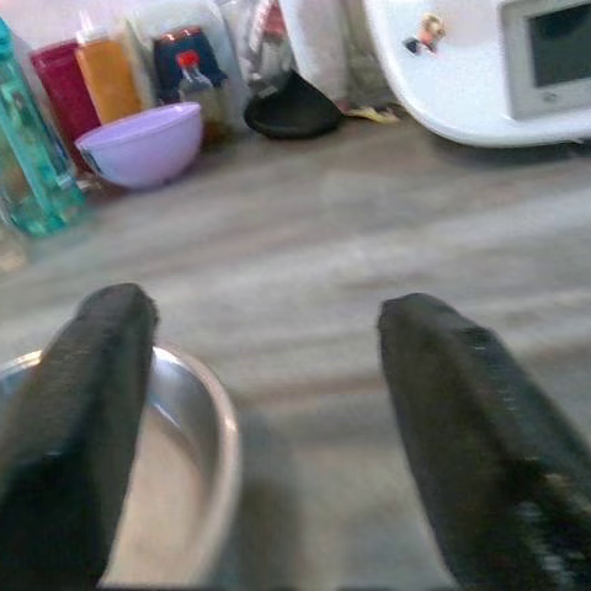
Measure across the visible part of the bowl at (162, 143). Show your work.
Physical size ≈ 11.2 cm
Opposite edges: (92, 167), (202, 131)
Apparent size = √((202 - 92)² + (167 - 131)²) = 116 px
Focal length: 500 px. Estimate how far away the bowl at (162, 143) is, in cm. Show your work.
Distance from the camera = focal length × physical size / apparent size = 500 × 11.2 / 116 = 48.3 cm
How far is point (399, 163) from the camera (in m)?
0.347
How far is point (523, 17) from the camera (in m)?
0.284
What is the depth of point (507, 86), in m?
0.287
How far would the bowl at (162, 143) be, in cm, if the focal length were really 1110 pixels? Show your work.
Distance from the camera = focal length × physical size / apparent size = 1110 × 11.2 / 116 = 107.2 cm
